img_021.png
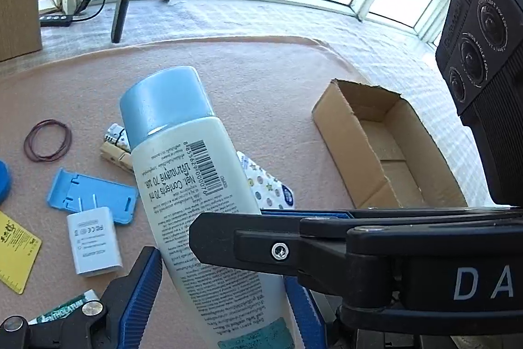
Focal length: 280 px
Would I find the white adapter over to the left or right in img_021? left
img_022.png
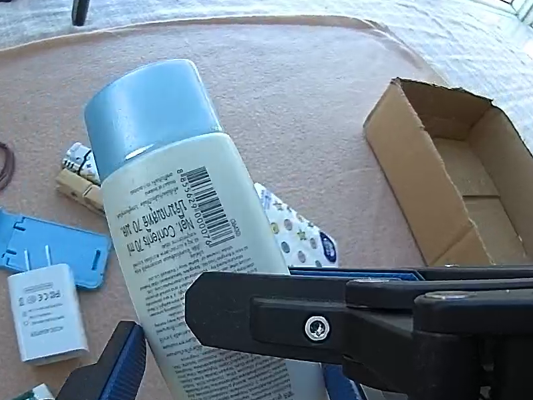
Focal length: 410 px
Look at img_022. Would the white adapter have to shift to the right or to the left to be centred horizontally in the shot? right
